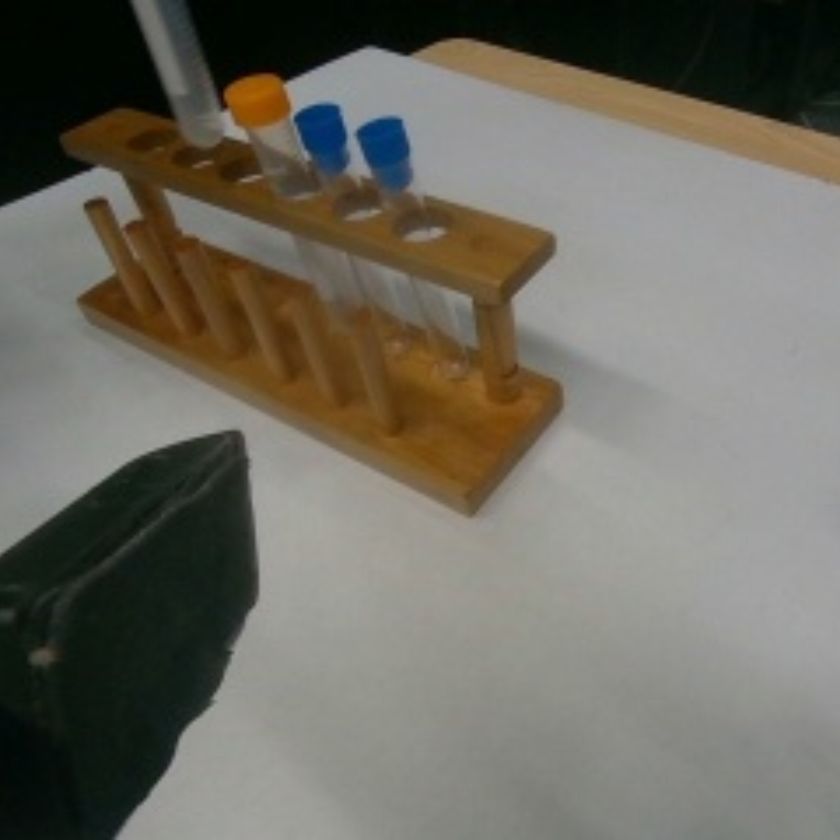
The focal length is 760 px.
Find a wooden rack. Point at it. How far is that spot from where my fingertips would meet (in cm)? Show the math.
Where the fingertips would meet: pixel (598, 477), depth ≈ 11.2 cm
Wooden rack: pixel (215, 313), depth ≈ 32.0 cm
Forward = object depth - fingertip depth = 32.0 - 11.2 = 20.8 cm
Right of the fingertips ≈ -14.5 cm
Down from the fingertips ≈ -5.4 cm
Straight-line distance = √(forward² + right² + down²) = √(20.8² + (-14.5)² + (-5.4)²) = 25.9 cm
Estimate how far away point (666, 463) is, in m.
0.300
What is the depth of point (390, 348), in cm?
33.2
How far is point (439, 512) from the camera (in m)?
0.289
